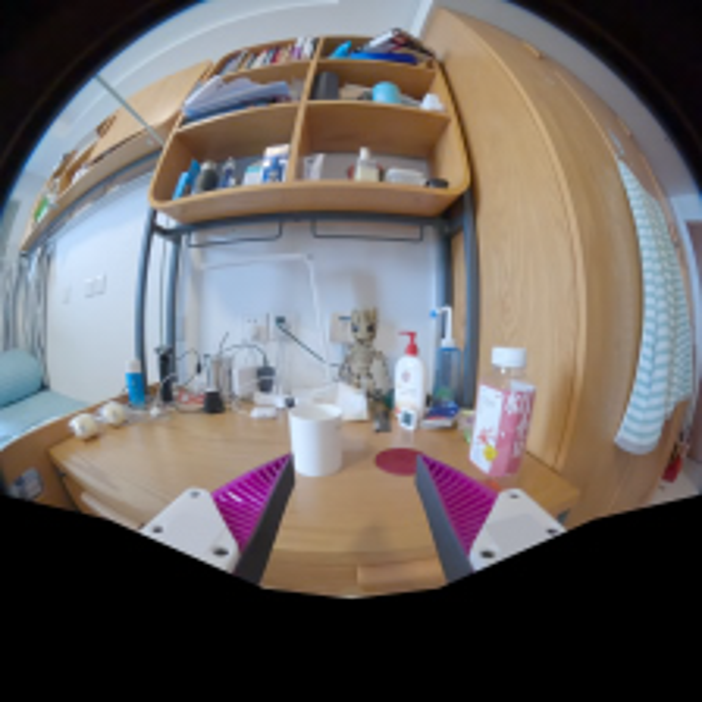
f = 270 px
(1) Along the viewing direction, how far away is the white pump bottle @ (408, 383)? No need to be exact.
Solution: The white pump bottle @ (408, 383) sits about 56 centimetres away.
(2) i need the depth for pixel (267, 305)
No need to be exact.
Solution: Close to 76 centimetres.
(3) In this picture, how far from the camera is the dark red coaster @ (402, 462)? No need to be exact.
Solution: Looks like 39 centimetres.
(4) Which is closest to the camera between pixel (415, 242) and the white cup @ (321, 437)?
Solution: I'd say the white cup @ (321, 437).
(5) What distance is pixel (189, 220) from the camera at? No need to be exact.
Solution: Looks like 61 centimetres.
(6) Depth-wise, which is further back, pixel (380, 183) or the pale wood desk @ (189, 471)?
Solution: The more distant is pixel (380, 183).
